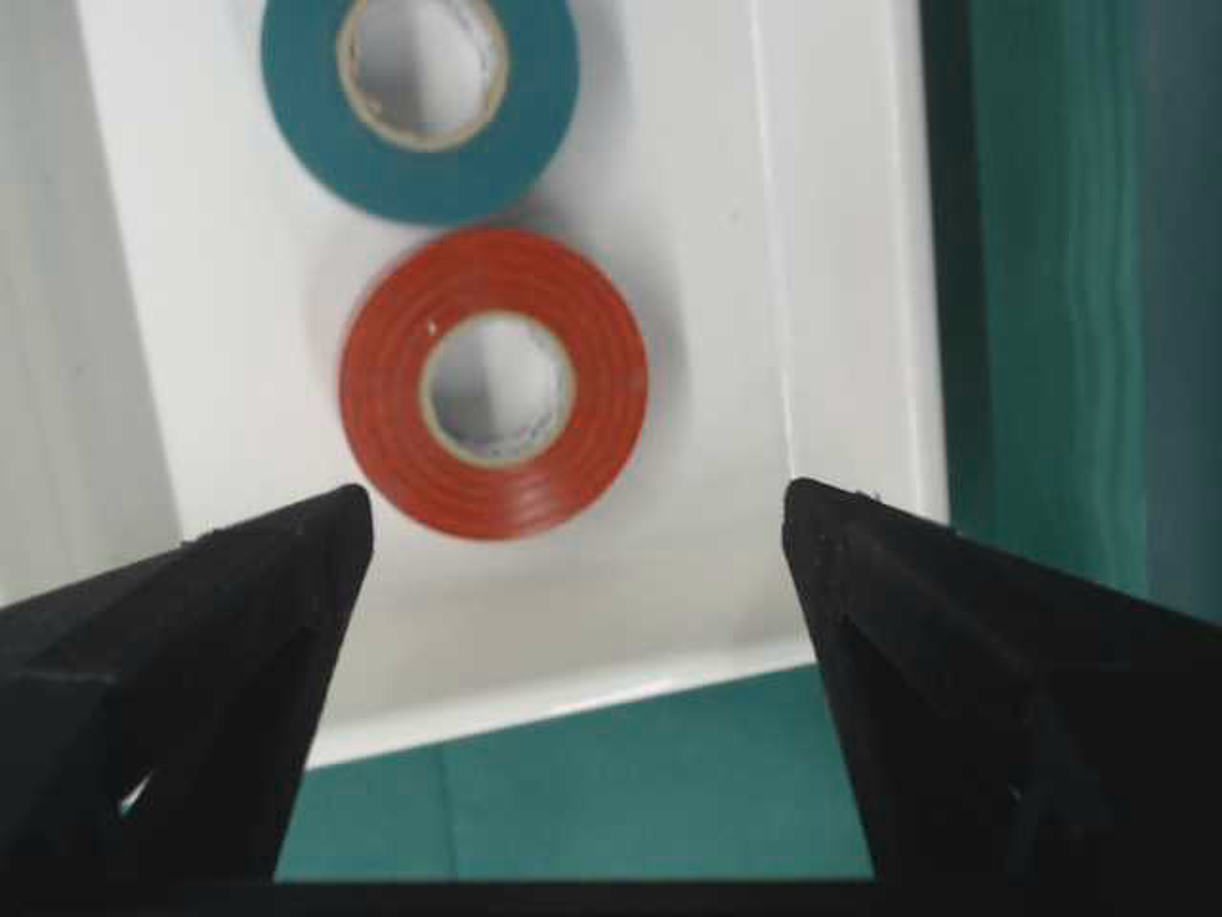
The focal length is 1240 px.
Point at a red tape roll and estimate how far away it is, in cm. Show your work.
Location: (478, 272)
Edge pixels: (385, 493), (602, 276)
Span in pixels = sqrt((602 - 385)^2 + (493 - 276)^2) = 307 px
True span: about 7.2 cm
Depth = focal length * true span / span in pixels = 1240 * 7.2 / 307 = 29.1 cm
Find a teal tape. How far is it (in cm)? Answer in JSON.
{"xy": [464, 182], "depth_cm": 28.2}
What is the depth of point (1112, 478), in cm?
34.2
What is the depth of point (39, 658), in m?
0.09
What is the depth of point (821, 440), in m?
0.33
